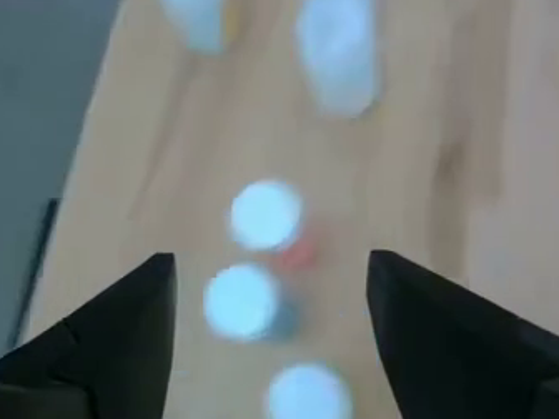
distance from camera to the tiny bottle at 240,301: 19 centimetres.
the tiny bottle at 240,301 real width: 3 centimetres.
